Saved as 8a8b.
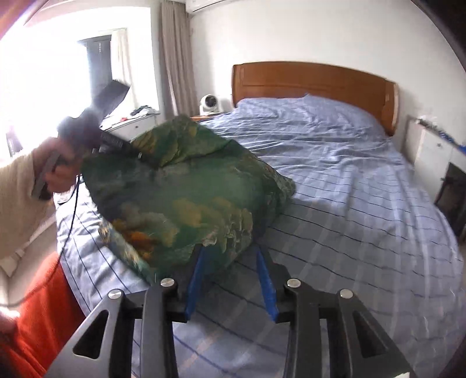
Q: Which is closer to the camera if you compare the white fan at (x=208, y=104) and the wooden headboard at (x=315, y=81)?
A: wooden headboard
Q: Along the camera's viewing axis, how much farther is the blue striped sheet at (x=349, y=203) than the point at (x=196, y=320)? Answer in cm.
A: 19.1
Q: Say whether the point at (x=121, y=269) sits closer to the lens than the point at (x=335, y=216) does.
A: yes
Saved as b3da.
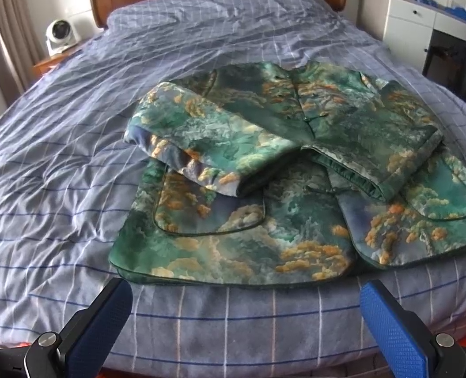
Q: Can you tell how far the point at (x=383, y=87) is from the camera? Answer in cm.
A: 51.7
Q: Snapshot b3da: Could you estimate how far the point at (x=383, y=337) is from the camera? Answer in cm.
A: 8.2
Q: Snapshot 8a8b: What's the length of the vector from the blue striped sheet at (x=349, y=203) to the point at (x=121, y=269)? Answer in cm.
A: 50.9
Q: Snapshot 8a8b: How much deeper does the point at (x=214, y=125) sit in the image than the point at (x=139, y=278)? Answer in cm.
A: 85.8
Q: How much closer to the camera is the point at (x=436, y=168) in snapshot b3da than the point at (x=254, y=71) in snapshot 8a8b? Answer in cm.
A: 121.1
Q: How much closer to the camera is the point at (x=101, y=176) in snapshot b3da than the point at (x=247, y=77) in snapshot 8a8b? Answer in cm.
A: 122.7
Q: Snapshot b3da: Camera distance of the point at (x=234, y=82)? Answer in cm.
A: 59.5
